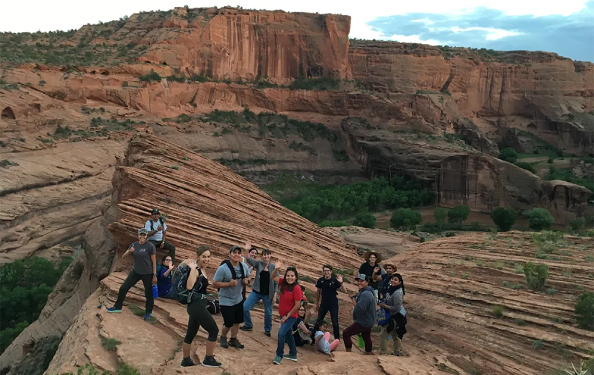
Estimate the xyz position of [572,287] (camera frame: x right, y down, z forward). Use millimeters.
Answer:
(5698, 2065, 9453)

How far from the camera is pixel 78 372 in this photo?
581 cm

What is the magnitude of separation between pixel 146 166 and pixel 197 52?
144 ft

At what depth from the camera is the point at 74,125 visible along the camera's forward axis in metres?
36.2

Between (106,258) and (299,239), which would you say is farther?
(299,239)

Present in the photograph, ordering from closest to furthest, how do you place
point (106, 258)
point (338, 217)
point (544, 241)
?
point (106, 258), point (544, 241), point (338, 217)

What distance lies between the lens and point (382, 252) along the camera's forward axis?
23172mm

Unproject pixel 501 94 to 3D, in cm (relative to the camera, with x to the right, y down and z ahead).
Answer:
(3313, -1515, 7400)

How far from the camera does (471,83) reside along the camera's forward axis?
73.2 m

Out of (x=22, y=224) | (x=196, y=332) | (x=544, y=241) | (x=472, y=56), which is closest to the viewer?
(x=196, y=332)

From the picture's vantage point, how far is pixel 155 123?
141 feet

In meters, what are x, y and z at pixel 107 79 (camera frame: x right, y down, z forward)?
(-17.46, -9.94, 42.00)

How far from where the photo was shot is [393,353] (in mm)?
8164

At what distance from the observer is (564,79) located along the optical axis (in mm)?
72438

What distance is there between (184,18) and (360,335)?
5341cm

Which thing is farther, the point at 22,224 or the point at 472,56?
the point at 472,56

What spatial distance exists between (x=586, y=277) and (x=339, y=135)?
46532 mm

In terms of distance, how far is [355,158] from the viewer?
52.8 meters

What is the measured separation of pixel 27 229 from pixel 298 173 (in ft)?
92.4

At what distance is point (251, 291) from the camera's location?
8531mm

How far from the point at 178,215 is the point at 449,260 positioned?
7.55 meters

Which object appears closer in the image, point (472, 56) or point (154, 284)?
point (154, 284)

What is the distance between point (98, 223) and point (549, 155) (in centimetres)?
6894
